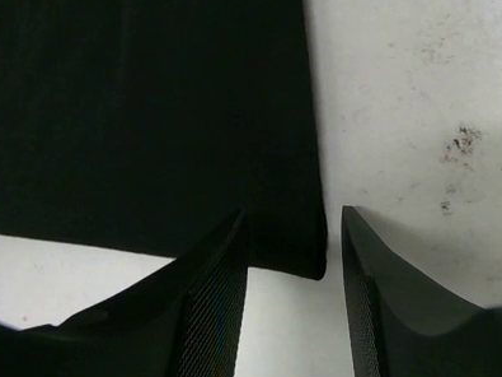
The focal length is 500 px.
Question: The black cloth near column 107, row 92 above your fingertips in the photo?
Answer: Yes.

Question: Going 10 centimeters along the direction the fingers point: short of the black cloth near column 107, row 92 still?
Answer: No

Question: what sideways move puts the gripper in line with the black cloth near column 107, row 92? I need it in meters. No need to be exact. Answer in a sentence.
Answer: The lateral shift required before the jaws line up with the black cloth near column 107, row 92 is 0.08 meters to the left.

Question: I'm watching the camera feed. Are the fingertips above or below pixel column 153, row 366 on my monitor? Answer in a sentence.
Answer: The fingertips appear above pixel column 153, row 366 in the photo.

